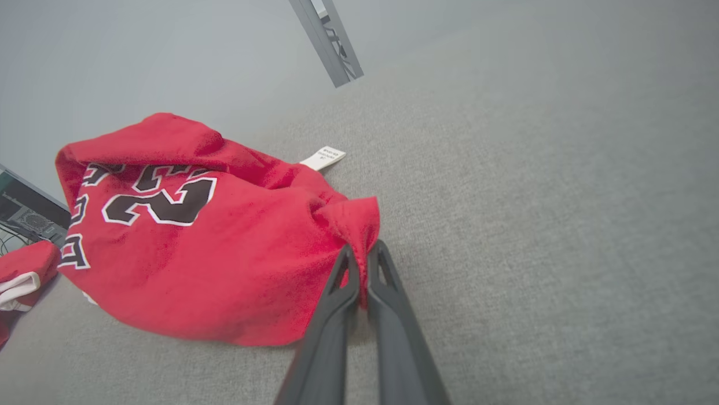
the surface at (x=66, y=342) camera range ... 23.5 cm
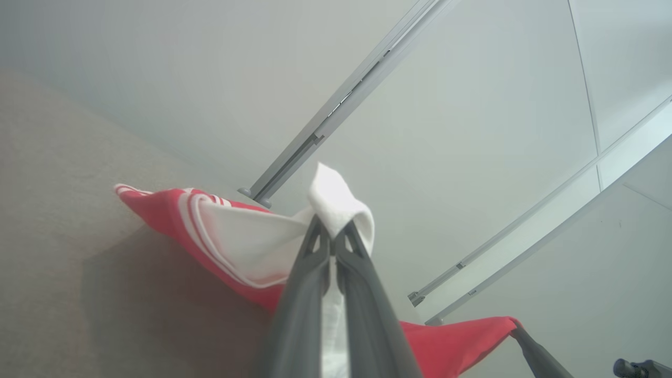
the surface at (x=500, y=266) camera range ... 115.5 cm
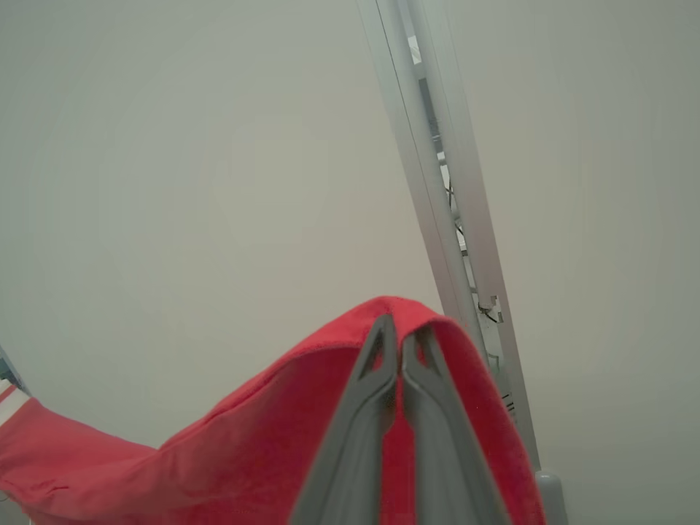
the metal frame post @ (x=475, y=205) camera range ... 36.2 cm
